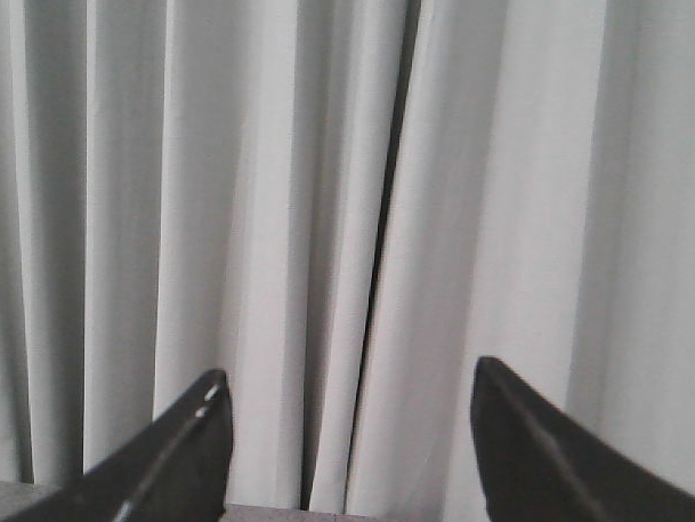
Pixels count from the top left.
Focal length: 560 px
| the point at [631, 194] depth estimate | 62 cm |
| the point at [27, 310]–the point at [631, 194] distance | 70 cm |
| camera depth of the point at [85, 98] | 67 cm |
